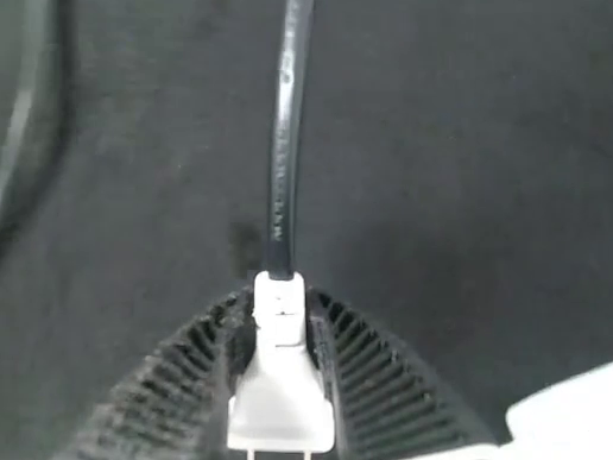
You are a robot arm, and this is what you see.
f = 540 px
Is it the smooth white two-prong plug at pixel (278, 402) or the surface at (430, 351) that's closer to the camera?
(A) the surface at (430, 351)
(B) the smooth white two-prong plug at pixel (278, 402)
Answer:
B
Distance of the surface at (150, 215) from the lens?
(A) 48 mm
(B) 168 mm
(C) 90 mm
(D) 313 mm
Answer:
B
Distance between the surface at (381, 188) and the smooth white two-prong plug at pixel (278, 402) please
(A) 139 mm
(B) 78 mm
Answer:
B
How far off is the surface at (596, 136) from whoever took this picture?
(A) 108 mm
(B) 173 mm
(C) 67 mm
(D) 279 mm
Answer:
B
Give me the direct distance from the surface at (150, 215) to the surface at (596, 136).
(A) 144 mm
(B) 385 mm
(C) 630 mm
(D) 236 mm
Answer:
A
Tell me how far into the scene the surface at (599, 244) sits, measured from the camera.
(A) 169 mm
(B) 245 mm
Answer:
A
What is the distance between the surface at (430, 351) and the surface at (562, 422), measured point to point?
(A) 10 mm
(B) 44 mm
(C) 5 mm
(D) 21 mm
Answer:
B
